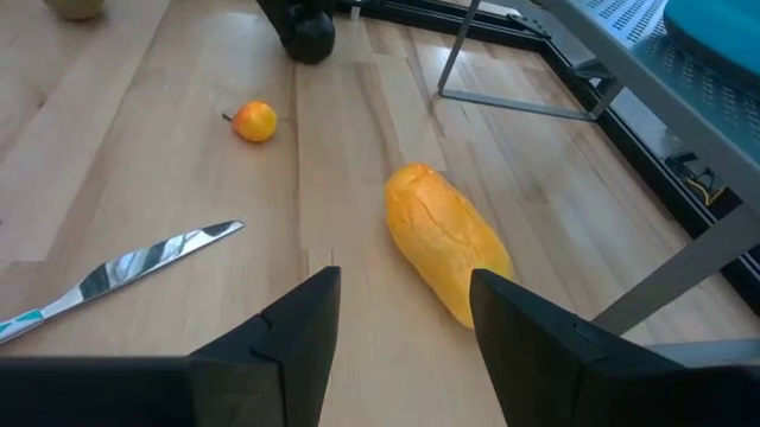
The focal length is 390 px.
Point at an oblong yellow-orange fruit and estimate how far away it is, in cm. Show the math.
Position in the image: (448, 242)
Opposite edges: (413, 266), (479, 212)
Size in the image = sqrt((479 - 413)**2 + (266 - 212)**2) = 85 px
True size ~ 5.5 cm
Distance from the camera = focal length * true size / size in the image = 390 * 5.5 / 85 = 25.2 cm
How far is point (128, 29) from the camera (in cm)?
37.4
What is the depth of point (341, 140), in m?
0.343
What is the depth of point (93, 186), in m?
0.247
